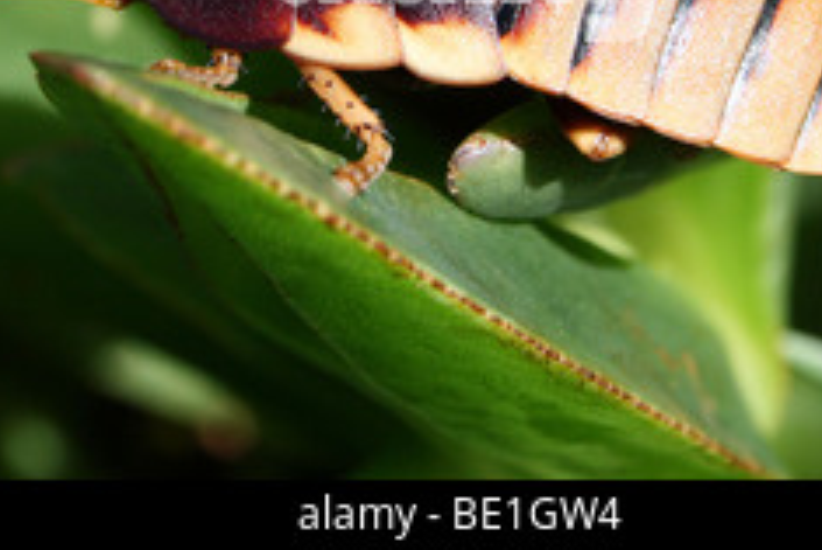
(1) Quick one: depth of the broad green leaf near (442, 296)?
Solution: Somewhere near 4.0 inches.
